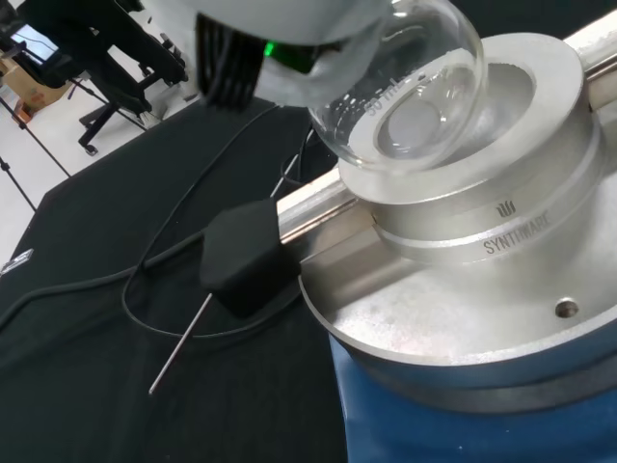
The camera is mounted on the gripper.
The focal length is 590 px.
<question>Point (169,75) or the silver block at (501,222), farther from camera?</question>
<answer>Farther: point (169,75)</answer>
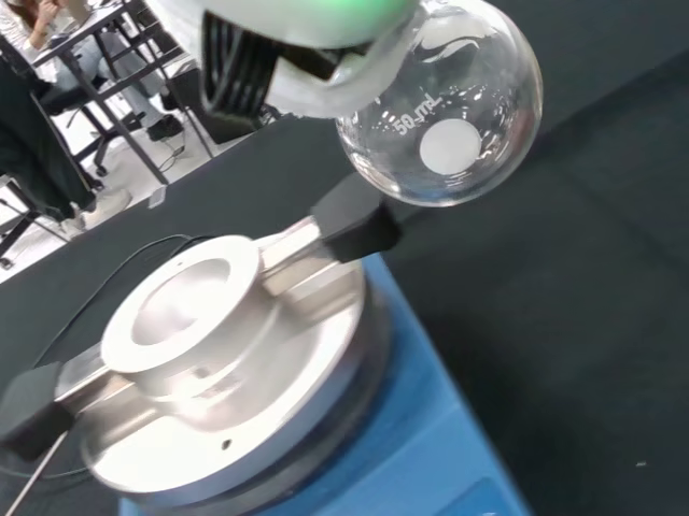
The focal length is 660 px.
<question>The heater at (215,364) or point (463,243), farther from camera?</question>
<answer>Farther: point (463,243)</answer>
